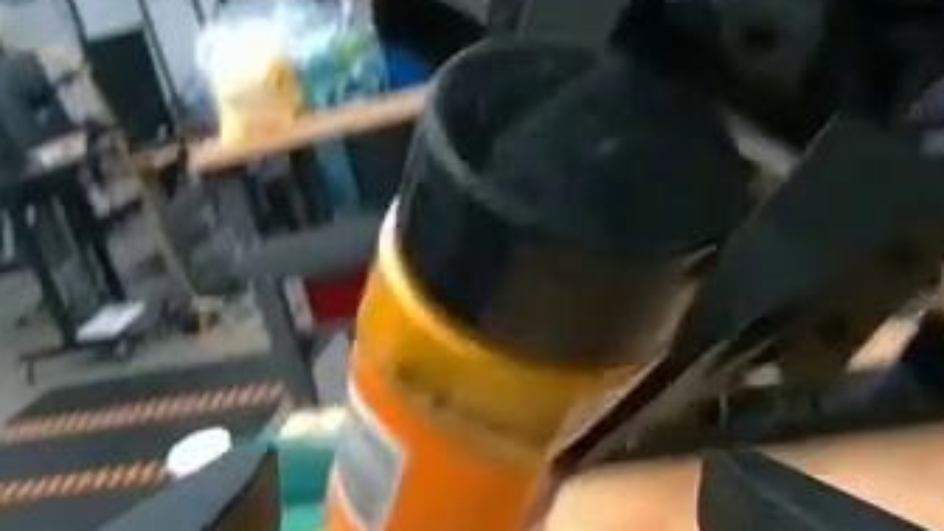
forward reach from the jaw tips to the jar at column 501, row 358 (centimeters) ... 1.4
